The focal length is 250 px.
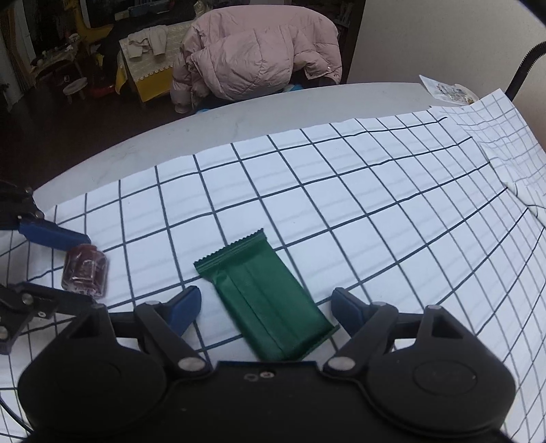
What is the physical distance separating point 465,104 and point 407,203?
0.409m

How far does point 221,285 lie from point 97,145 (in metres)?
1.532

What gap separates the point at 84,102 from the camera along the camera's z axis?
1.493 metres

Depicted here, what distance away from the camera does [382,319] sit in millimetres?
81

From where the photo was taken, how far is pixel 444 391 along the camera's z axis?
39 mm

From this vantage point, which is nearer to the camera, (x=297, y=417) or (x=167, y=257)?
(x=297, y=417)

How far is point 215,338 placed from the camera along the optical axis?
150 millimetres

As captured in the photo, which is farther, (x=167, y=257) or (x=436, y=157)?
(x=436, y=157)

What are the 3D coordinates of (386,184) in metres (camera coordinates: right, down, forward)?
(0.115, -0.047, 0.226)

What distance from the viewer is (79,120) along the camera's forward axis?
1.352m

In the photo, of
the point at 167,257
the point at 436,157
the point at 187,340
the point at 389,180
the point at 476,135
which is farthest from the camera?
the point at 476,135

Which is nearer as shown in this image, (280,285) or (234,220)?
(280,285)

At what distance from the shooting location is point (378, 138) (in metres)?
0.264

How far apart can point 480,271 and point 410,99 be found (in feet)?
1.014

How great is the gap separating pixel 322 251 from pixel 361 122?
0.192 m

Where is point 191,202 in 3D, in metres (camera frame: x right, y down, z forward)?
(-0.063, -0.024, 0.203)

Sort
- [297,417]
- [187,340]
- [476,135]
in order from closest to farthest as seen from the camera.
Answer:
1. [297,417]
2. [187,340]
3. [476,135]

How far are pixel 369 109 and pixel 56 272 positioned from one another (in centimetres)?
40.4

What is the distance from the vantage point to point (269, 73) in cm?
59.9

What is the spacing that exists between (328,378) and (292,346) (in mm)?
94

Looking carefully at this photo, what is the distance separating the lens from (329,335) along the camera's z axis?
14.5 centimetres

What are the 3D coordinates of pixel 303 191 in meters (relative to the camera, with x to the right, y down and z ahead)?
(0.030, -0.035, 0.214)

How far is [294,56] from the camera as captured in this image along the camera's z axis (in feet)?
2.143
